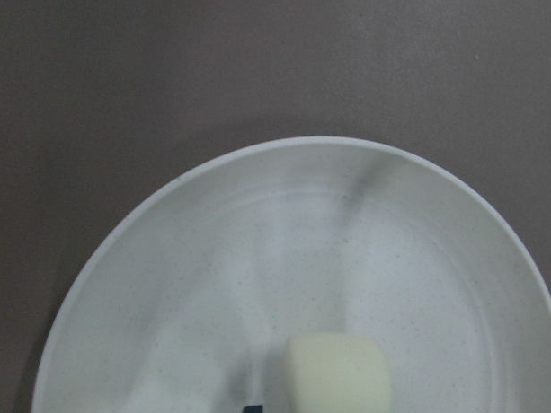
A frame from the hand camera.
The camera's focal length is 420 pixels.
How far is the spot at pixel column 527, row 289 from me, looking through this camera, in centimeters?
The spot at pixel column 527, row 289 sits about 17.2 centimeters away.
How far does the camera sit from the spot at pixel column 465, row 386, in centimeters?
18.0 centimeters, roughly.
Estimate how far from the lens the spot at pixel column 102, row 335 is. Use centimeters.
15.0 centimeters or so.
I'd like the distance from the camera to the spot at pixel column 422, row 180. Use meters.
It's roughly 0.169 meters from the lens.
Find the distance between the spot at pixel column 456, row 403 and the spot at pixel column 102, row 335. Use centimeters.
It's about 14.8 centimeters.
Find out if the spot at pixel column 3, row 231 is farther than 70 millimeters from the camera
yes
